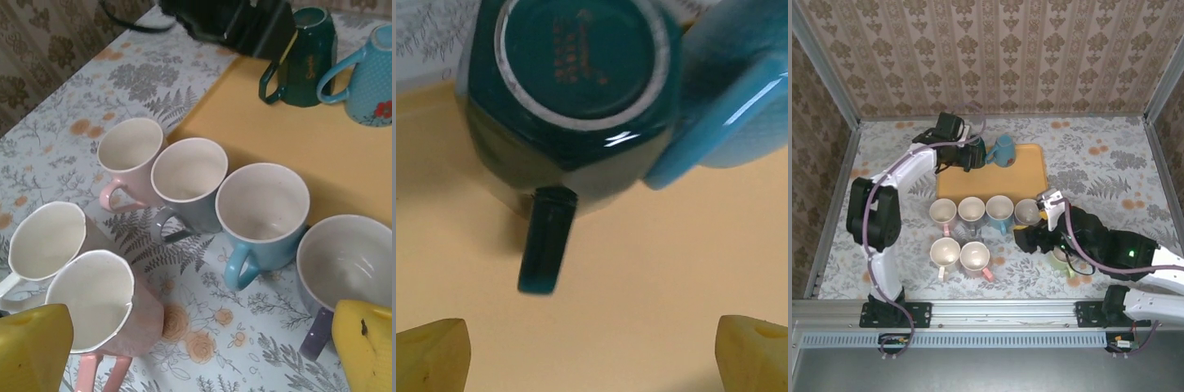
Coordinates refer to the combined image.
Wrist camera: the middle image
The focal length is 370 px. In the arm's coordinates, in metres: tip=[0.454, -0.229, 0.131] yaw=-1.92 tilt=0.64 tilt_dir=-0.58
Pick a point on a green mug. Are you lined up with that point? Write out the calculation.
Green mug: pixel (569, 96)
Where the gripper would land if lowered vertically: (558, 296)
Gap right in the image: about -0.006 m (measured parallel to the ground, though from here the point appears right of the landing spot)
Gap up in the image: about 0.061 m
Image right, in the arm's axes = (cos(yaw), sin(yaw)) = (cos(-1.92), sin(-1.92)) = (-0.342, -0.940)
Image up, in the arm's axes = (-sin(yaw), cos(yaw)) = (0.940, -0.342)
Move = gap right * image right + gap up * image up = -0.006 * (-0.342, -0.940) + 0.061 * (0.940, -0.342) = (0.059, -0.015) m
New position = tip + move = (0.454, -0.229) + (0.059, -0.015) = (0.513, -0.244) m
Length of the move = sqrt(0.059^2 + (-0.015)^2) = 0.061 m
Lined up (within 0.02 m)? 0.061 >= 0.02, so no
